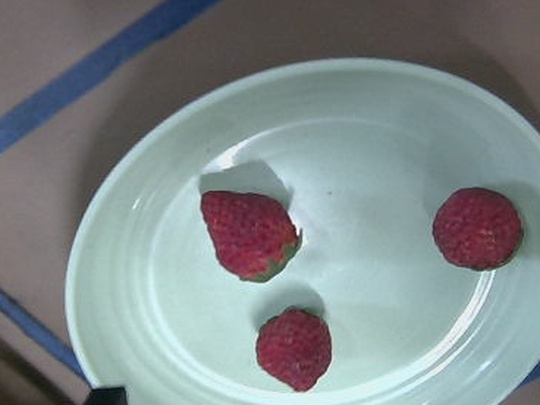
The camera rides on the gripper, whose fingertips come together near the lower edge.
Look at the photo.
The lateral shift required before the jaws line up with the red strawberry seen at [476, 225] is 0.055 m right.
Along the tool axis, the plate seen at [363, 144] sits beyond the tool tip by 0.100 m.
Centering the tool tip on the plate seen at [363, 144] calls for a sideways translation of 0.015 m right.
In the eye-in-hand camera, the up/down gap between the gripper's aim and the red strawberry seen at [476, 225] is 0.022 m up.
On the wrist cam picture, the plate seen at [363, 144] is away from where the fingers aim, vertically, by 0.051 m up.
